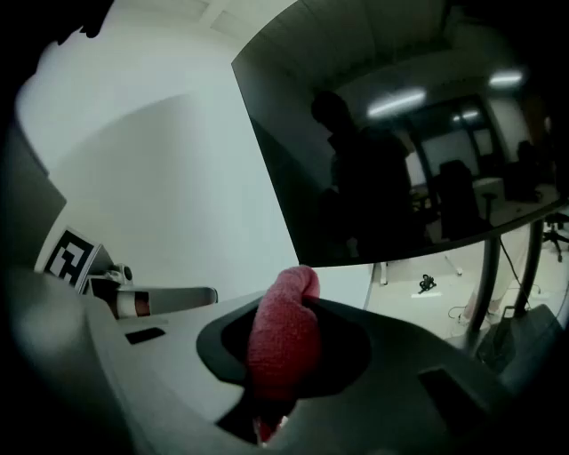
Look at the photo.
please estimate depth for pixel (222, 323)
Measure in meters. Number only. 0.063
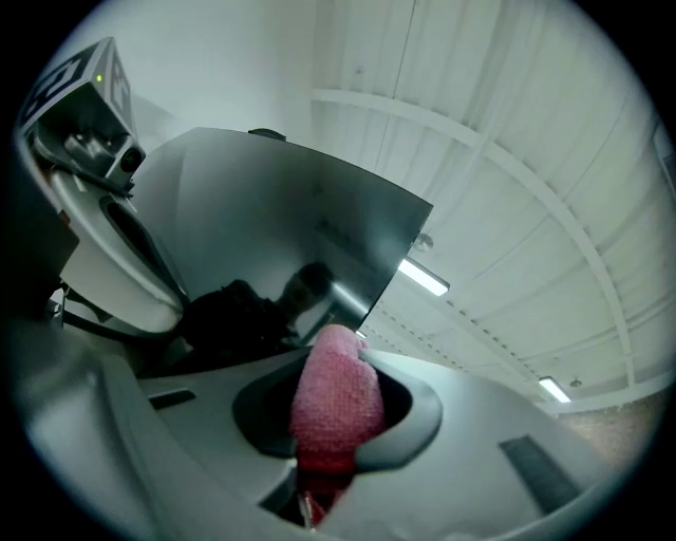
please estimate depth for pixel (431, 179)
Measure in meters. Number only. 1.147
